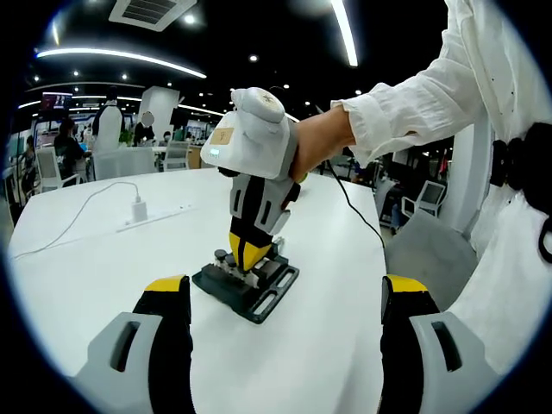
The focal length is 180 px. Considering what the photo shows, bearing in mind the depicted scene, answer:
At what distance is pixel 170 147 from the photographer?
2603 millimetres

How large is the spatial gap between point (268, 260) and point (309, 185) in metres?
1.019

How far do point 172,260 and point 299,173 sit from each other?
285mm

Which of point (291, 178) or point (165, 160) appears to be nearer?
point (291, 178)

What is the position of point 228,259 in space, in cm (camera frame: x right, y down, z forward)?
(-7.5, 8.2, 24.2)

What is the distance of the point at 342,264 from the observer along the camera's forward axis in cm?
38.6

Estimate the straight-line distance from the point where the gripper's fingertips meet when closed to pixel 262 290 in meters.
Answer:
0.165

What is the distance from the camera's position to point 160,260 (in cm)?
27.7

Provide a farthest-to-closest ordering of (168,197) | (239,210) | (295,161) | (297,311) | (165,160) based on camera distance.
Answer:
1. (165,160)
2. (168,197)
3. (297,311)
4. (239,210)
5. (295,161)

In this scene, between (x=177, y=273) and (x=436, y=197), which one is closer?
(x=177, y=273)

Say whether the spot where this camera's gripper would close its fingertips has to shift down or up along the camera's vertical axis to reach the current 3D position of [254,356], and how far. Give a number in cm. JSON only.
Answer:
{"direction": "down", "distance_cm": 12.5}

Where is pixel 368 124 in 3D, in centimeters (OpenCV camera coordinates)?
(9.4, -8.3, 17.0)

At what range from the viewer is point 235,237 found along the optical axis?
221 millimetres

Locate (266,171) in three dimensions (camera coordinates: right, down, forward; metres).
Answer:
(-0.013, -0.026, 0.158)

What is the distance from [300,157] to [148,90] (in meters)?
6.480

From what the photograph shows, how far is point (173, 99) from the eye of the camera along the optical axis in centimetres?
451.2

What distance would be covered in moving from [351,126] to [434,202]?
256.2 cm

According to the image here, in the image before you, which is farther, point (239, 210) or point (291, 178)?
point (239, 210)

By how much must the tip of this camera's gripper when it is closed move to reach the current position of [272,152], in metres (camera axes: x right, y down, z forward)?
(-0.011, -0.100, 0.036)

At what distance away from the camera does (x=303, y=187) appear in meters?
1.170

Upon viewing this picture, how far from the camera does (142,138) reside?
299.9cm

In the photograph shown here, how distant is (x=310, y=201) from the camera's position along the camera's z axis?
86.8cm

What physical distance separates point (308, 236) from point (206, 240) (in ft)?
0.895

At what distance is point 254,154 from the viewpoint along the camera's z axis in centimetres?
14.3

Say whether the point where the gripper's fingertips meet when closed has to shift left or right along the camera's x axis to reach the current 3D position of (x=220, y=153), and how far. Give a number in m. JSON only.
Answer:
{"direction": "left", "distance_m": 0.054}

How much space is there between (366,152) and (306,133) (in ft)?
0.245

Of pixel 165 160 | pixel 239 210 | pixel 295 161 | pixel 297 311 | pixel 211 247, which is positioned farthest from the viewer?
pixel 165 160
